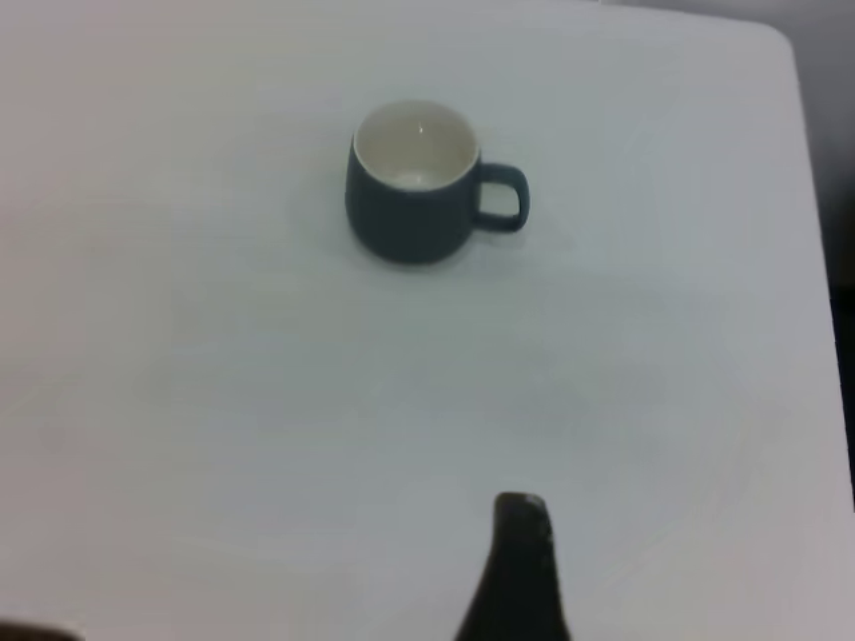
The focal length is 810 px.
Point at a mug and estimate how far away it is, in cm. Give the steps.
Pixel: (417, 172)
Opposite edges: (346, 181), (527, 181)
Size in the image = 527 - 346 = 181 px
Real size: about 12.4 cm
Depth = focal length * real size / size in the image = 810 * 12.4 / 181 = 55.5 cm
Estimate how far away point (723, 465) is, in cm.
51.1
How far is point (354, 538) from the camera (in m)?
0.476
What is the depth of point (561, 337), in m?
0.549
